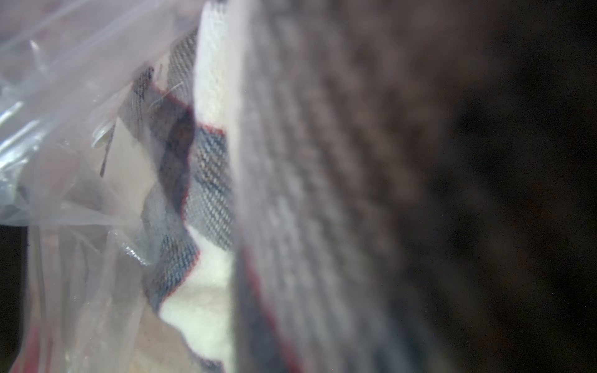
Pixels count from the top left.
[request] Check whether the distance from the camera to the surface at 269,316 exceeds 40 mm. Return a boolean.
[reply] True
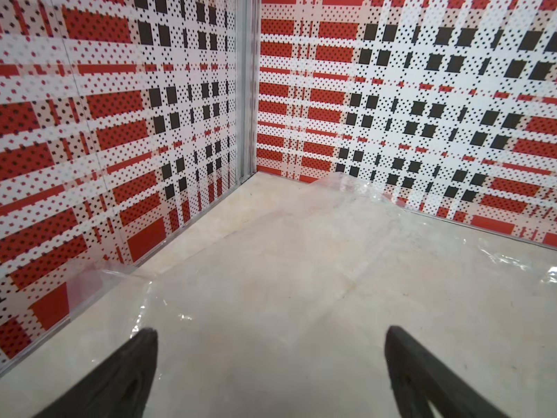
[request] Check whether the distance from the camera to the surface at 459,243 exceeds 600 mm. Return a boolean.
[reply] False
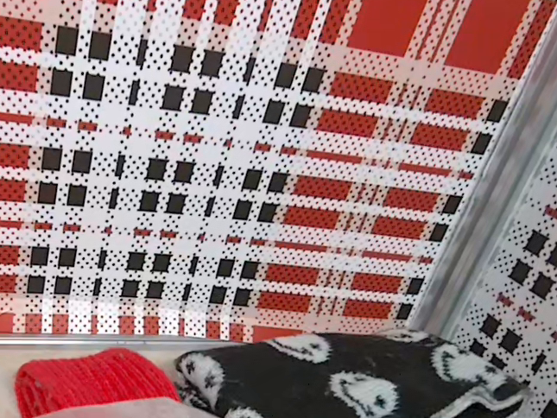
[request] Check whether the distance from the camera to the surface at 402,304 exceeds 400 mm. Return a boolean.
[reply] True
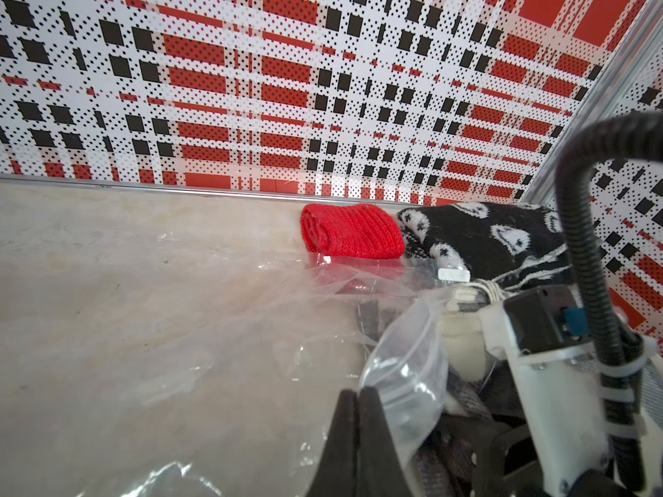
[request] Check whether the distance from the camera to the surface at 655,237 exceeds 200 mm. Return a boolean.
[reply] True
